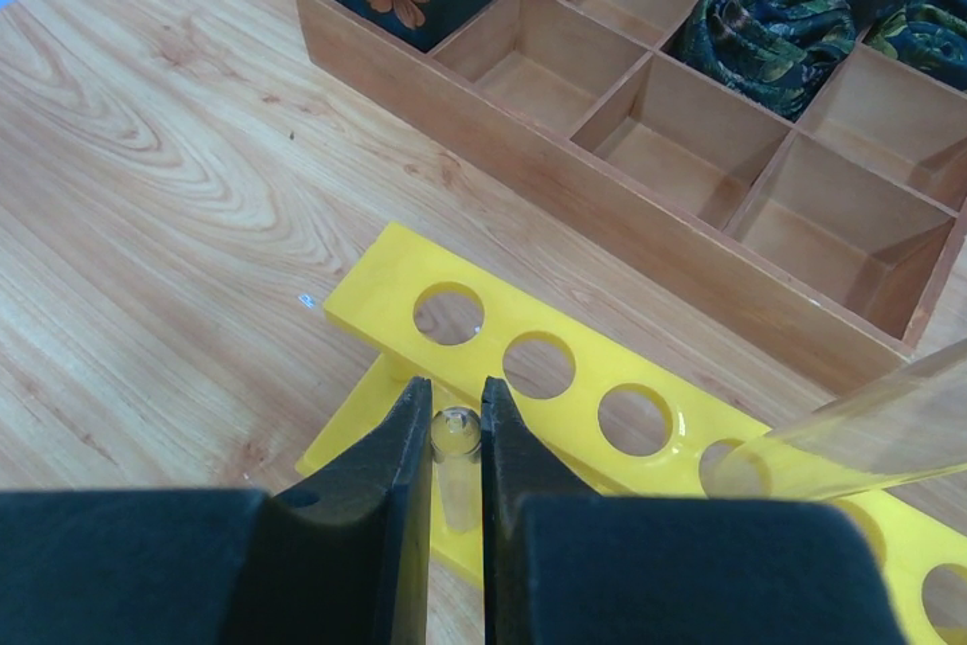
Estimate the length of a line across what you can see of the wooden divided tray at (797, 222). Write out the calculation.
Real span ~ 31.5 cm
Edge pixels: (357, 89), (960, 247)
Span in the image = sqrt((960 - 357)**2 + (247 - 89)**2) = 623 px
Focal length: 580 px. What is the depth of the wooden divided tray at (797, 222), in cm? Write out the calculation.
Depth = focal length * real span / span in the image = 580 * 31.5 / 623 = 29.3 cm
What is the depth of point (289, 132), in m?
0.322
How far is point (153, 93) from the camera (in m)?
0.328
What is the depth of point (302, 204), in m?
0.301
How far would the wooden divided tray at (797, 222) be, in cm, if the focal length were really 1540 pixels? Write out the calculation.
Depth = focal length * real span / span in the image = 1540 * 31.5 / 623 = 77.9 cm
